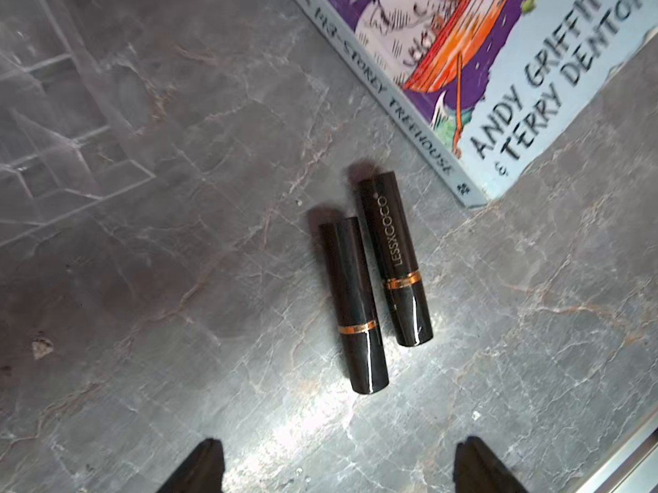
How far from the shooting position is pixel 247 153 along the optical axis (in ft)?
0.575

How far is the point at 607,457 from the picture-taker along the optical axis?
0.221 m

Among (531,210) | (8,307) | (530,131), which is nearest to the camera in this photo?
(8,307)

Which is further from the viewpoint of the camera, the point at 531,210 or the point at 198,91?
the point at 531,210

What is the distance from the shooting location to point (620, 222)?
0.220 m

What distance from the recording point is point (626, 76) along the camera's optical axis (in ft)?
0.721

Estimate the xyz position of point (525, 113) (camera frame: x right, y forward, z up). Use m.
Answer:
(0.096, 0.176, 0.061)

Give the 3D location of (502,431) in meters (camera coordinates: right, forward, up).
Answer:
(0.100, 0.205, -0.100)

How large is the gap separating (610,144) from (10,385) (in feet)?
1.092

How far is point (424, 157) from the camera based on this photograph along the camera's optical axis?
193 millimetres

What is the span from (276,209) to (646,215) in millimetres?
232

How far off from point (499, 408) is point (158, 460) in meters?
0.180

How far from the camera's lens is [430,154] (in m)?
0.184

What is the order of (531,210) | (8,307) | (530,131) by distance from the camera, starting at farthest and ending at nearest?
(531,210) → (530,131) → (8,307)

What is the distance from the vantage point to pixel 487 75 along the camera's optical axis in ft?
0.566

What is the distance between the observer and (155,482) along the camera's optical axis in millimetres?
169

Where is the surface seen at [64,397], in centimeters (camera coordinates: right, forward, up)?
(-11.5, 16.1, -6.2)

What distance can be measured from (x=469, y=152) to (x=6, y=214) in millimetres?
205

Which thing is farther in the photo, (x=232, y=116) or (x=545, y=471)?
(x=545, y=471)

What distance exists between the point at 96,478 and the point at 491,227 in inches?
8.87

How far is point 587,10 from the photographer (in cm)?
17.3

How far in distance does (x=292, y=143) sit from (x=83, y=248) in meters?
0.103
